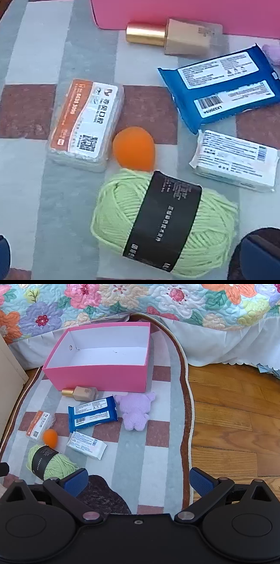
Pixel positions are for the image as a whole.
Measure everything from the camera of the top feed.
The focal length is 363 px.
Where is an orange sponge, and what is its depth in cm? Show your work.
Location: (133, 147)
Edge pixels: (111, 146), (156, 151)
Apparent span = √((156 − 111)² + (151 − 146)²) = 45 px
Real span ≈ 4.1 cm
Depth = focal length × real span ÷ apparent span = 363 × 4.1 ÷ 45 = 33.1 cm
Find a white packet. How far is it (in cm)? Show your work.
Location: (237, 158)
Edge pixels: (229, 184), (242, 140)
Apparent span = √((242 − 229)² + (184 − 140)²) = 46 px
Real span ≈ 4.5 cm
Depth = focal length × real span ÷ apparent span = 363 × 4.5 ÷ 46 = 35.5 cm
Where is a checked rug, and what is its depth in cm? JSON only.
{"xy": [40, 214], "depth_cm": 34.7}
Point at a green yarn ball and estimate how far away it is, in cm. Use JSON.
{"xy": [163, 226], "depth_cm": 26.8}
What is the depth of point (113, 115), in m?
0.35
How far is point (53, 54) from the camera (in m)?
0.41
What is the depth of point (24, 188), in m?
0.36
